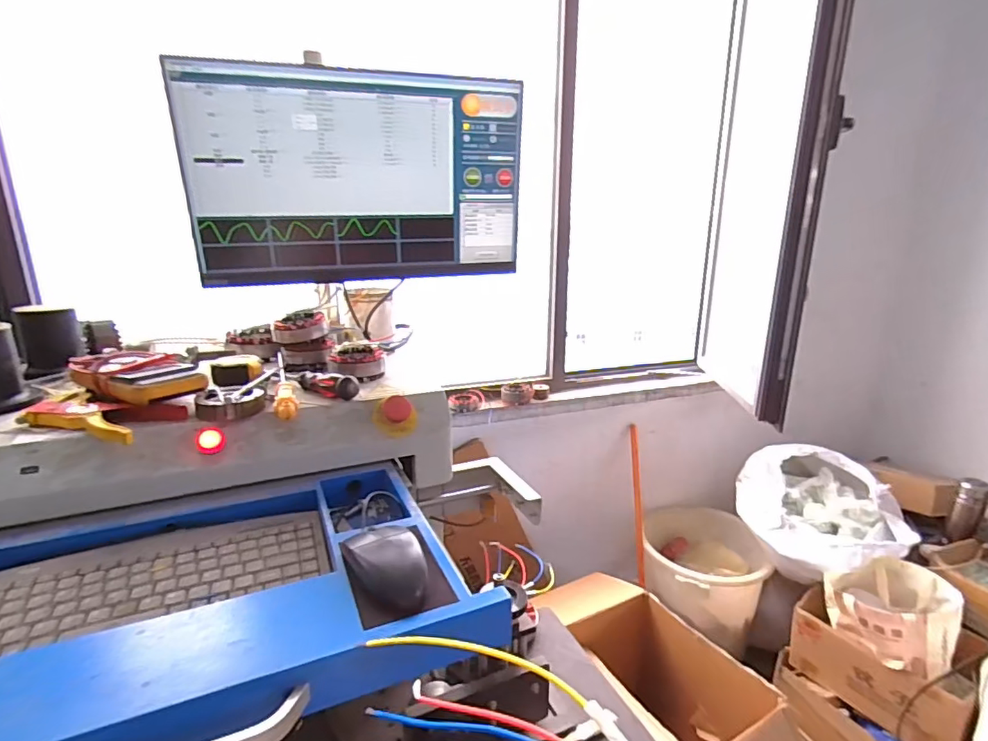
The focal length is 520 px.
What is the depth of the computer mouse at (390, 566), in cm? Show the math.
Edges: (397, 525), (397, 615)
Real size ≈ 8.1 cm
Size in pixels = 615 − 525 = 90 px
Depth = focal length × real size ÷ size in pixels = 520 × 8.1 ÷ 90 = 46.8 cm
